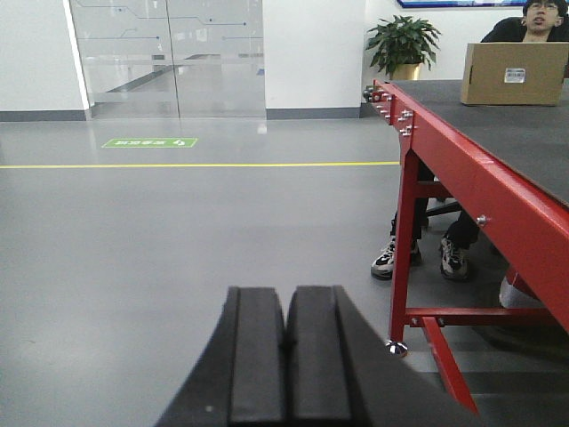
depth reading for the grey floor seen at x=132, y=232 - 2.1 m
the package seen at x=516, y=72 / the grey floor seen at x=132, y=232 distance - 1.7 m
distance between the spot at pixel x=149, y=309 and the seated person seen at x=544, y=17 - 2.3 m
